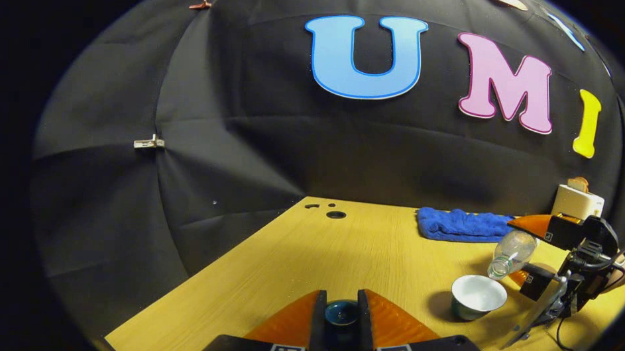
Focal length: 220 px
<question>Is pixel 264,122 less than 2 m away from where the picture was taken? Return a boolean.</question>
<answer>True</answer>
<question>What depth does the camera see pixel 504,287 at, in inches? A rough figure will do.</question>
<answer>8 in.</answer>
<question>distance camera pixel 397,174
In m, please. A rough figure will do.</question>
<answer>0.60 m.</answer>
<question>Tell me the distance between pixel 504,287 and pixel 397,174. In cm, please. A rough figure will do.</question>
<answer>46 cm.</answer>
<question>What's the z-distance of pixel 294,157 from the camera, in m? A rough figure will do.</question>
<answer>0.69 m.</answer>
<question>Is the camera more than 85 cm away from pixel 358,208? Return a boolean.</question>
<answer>False</answer>
